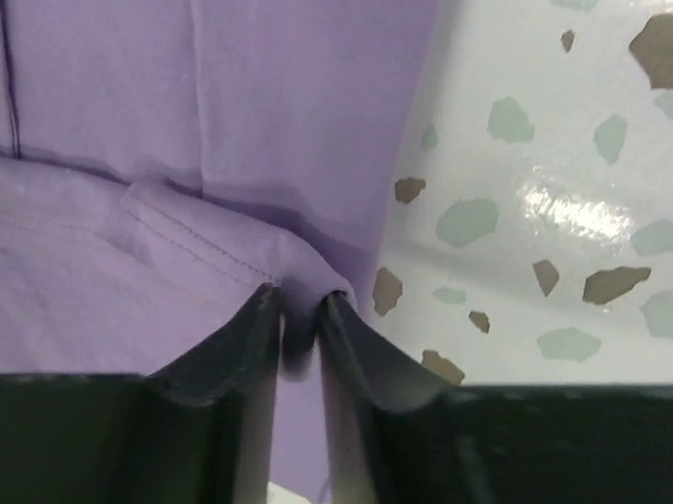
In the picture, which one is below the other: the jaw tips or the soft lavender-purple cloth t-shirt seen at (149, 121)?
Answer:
The jaw tips appear below the soft lavender-purple cloth t-shirt seen at (149, 121) in the picture.
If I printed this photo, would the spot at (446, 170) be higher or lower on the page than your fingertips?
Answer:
In the photo, the spot at (446, 170) appears higher than the fingertips.
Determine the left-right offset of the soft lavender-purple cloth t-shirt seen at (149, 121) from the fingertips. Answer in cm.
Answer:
5.4 centimeters to the left or so.
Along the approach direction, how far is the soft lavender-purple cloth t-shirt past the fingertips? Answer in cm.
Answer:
6.2 centimeters from the fingertips.
